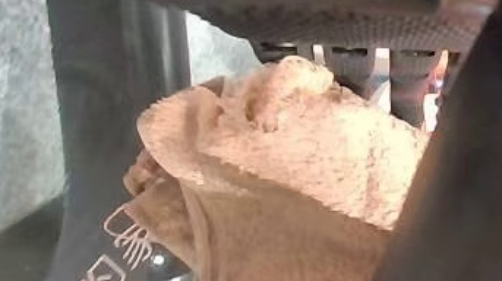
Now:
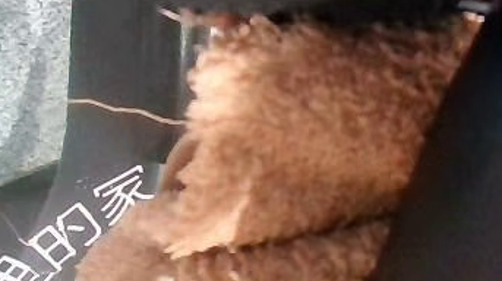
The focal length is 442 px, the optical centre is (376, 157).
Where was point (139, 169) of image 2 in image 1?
hidden
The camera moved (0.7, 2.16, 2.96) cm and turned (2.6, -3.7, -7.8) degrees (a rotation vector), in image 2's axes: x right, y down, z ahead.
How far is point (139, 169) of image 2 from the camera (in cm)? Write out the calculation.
In image 1: hidden, so can't triangulate
Estimated depth ≈ 24.0 cm
